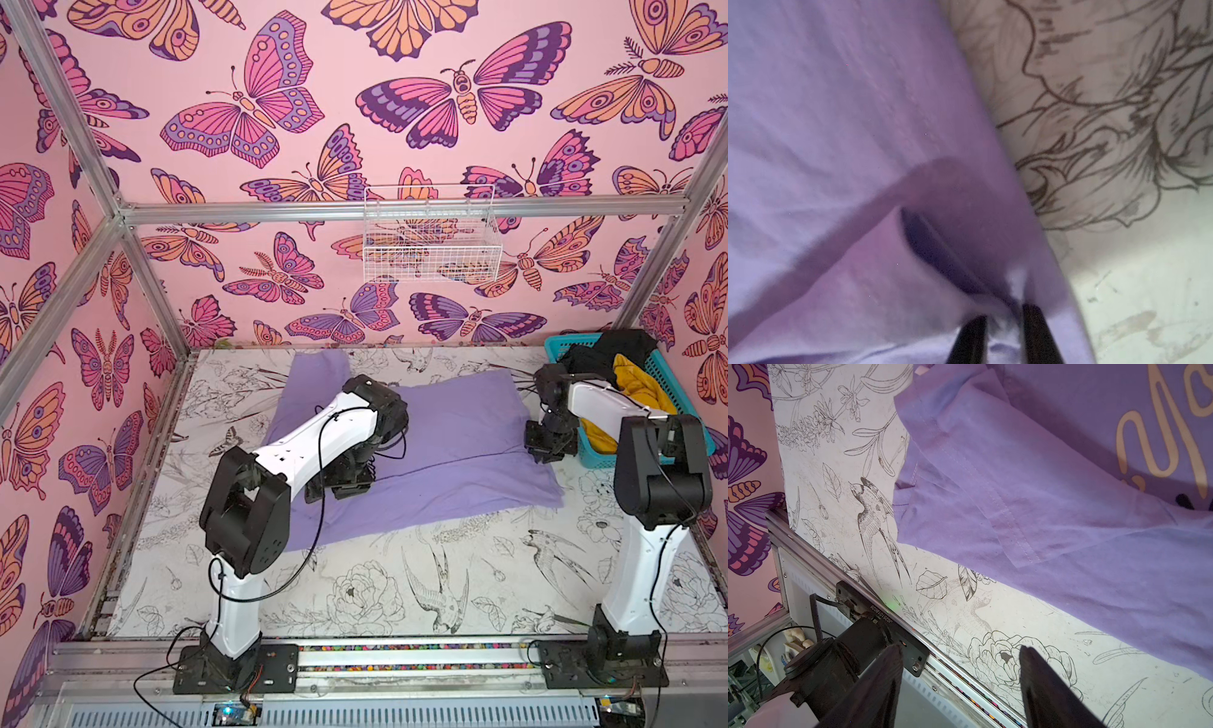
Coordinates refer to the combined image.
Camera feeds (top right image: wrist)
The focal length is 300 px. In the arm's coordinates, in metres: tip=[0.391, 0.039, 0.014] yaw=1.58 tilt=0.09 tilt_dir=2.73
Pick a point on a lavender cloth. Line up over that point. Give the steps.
Lavender cloth: pixel (743, 74)
Where the gripper would land: (1006, 324)
Offset right in the picture ~ -0.057 m
Offset up in the picture ~ 0.072 m
Picture right, in the arm's axes = (cos(yaw), sin(yaw)) = (cos(1.58), sin(1.58)) = (-0.009, 1.000)
Picture up, in the arm's axes = (-sin(yaw), cos(yaw)) = (-1.000, -0.009)
Move = offset right * picture right + offset up * picture up = -0.057 * (-0.009, 1.000) + 0.072 * (-1.000, -0.009) = (-0.071, -0.058) m
New position = tip + move = (0.391, 0.039) + (-0.071, -0.058) = (0.320, -0.019) m
Length of the move = sqrt((-0.071)**2 + (-0.058)**2) = 0.092 m
Lined up before the move (within 0.02 m)? 0.092 >= 0.02, so no
